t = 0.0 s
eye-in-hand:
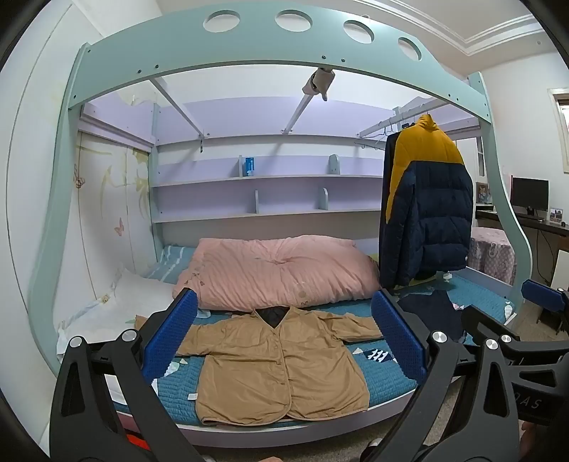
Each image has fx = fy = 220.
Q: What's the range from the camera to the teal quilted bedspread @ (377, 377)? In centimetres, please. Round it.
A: around 49 cm
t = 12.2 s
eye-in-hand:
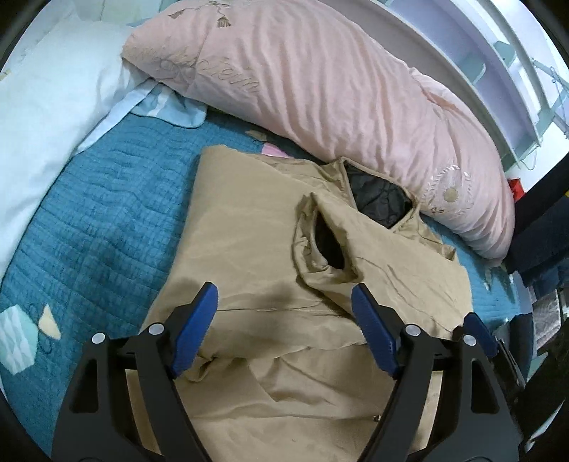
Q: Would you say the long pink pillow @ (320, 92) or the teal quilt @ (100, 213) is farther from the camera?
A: the long pink pillow
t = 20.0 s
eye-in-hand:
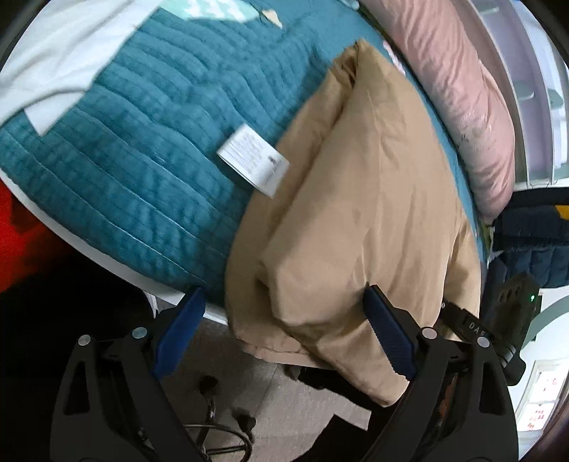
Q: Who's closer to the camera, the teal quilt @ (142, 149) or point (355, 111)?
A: the teal quilt @ (142, 149)
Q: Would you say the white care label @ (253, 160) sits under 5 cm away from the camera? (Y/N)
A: N
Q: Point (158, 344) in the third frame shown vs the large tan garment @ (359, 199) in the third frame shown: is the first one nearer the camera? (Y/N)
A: Y
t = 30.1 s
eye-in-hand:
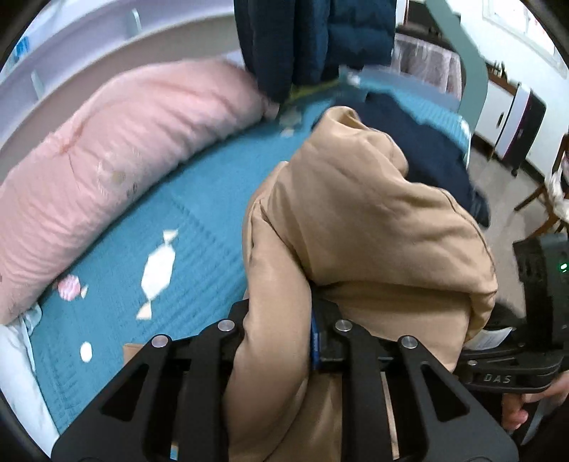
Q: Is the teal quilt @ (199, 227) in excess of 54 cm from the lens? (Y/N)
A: N
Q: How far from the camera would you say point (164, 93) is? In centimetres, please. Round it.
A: around 33 cm
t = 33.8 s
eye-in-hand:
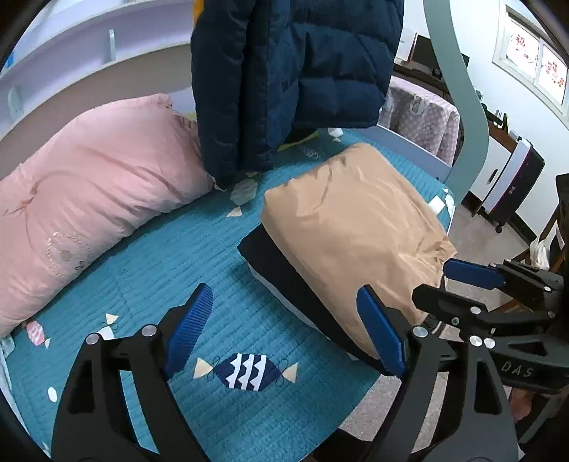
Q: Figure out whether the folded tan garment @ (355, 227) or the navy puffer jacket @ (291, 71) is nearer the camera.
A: the folded tan garment
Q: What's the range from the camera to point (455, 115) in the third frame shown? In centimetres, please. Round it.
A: around 35 cm
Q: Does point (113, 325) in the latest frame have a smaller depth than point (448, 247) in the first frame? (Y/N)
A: Y
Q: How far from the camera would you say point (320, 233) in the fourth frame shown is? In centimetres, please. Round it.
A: around 11 cm
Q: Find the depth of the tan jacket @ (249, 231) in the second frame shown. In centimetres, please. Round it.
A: around 18 cm
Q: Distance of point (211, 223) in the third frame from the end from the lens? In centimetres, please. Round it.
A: around 11 cm
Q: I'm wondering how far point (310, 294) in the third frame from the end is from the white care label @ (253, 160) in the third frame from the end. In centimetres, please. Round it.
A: around 8 cm
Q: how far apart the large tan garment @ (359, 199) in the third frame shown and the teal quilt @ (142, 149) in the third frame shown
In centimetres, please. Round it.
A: around 12 cm
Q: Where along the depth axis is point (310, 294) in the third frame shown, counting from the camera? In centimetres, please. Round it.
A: around 10 cm
